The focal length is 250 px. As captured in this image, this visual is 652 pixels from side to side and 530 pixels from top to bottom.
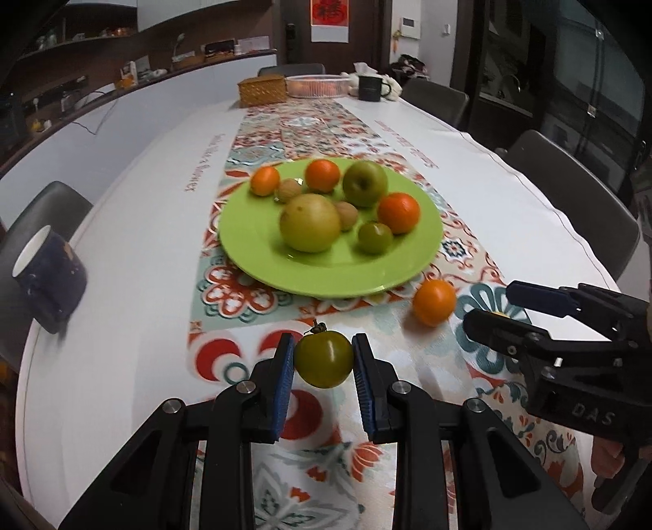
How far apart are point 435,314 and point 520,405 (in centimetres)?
10.8

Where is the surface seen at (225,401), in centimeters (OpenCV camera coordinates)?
(-3.1, 4.0, 6.9)

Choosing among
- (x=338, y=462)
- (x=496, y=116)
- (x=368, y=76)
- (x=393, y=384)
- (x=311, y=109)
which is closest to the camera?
(x=393, y=384)

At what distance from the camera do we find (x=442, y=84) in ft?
4.47

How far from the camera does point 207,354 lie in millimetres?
162

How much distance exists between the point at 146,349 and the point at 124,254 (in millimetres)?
147

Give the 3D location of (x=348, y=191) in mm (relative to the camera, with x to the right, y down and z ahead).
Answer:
(25, -87, 244)

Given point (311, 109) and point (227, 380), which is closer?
point (227, 380)

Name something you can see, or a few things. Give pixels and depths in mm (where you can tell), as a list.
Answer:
- dark blue mug [49, 281]
- big round lime-green plate [330, 281]: 181 mm
- loose round orange [434, 302]: 158 mm
- dry stem [318, 328]

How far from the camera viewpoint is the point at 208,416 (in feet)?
0.22

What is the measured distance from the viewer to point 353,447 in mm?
124

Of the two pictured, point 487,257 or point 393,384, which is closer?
point 393,384

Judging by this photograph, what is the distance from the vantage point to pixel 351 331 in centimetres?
17.6

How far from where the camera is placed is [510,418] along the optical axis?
0.12 metres

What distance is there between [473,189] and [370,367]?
0.35m

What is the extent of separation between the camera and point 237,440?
0.05 metres

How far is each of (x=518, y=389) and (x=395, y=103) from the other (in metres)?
0.95

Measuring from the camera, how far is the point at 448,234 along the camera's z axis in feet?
0.80
